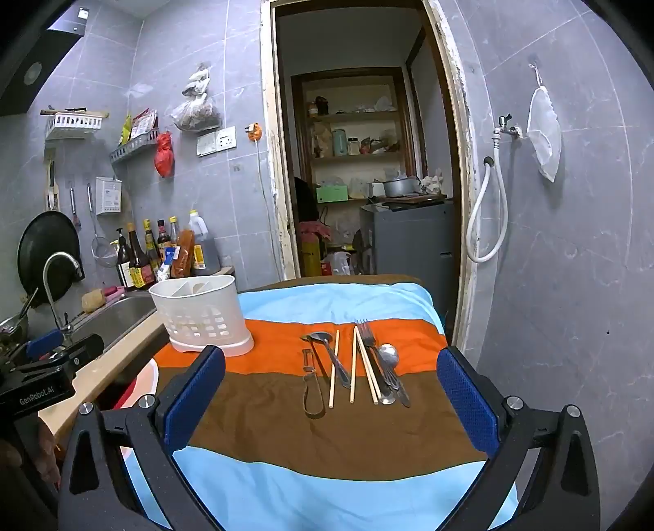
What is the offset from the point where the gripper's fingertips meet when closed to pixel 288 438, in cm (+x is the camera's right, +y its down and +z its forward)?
(-4.6, 14.5, 10.5)

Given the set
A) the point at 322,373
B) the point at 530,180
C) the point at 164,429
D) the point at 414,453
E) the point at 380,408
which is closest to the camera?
the point at 164,429

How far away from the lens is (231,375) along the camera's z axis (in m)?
0.353

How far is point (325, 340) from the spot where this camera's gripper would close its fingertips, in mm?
301

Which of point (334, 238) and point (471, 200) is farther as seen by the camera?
point (334, 238)

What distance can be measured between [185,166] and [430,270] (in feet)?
4.268

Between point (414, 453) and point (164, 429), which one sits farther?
point (414, 453)

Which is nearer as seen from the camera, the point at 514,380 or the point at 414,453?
the point at 414,453

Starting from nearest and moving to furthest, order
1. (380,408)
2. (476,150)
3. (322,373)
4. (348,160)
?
(380,408) < (322,373) < (476,150) < (348,160)

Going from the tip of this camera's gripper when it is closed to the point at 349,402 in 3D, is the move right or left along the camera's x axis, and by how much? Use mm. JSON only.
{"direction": "right", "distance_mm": 25}

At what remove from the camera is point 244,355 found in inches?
15.98

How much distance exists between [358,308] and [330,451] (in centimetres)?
33.3

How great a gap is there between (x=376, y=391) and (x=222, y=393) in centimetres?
21.5

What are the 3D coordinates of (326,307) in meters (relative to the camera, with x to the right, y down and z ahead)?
(-0.005, 0.068, 0.532)

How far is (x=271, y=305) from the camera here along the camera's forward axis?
1.817 ft

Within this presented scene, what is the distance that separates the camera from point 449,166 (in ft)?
4.141

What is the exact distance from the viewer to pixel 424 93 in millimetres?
1363

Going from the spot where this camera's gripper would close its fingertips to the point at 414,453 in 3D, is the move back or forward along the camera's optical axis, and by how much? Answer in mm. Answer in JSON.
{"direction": "forward", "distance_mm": 69}

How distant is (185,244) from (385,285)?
28.40 inches

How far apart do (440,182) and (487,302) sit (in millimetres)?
851

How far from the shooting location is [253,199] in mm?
876

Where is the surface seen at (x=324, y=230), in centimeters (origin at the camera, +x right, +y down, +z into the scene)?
(-3.2, -35.7, 199.6)

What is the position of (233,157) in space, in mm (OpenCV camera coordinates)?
(-357, -442, 823)

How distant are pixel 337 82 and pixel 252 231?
1.784 metres

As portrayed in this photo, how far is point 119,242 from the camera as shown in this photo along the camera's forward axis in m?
0.762

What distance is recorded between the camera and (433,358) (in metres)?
0.353

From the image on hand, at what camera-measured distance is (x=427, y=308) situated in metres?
0.515
